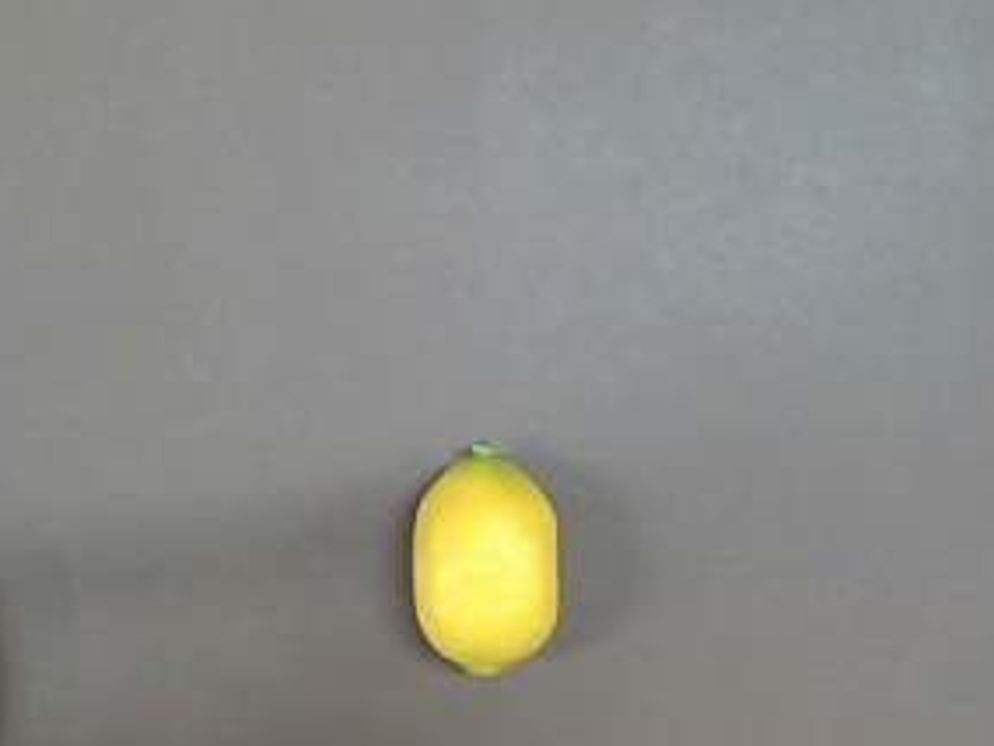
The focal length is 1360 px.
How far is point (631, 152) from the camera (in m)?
0.554
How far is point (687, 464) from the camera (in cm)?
57.4
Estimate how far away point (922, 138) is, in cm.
55.1
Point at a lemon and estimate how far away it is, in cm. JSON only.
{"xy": [484, 534], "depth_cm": 52.2}
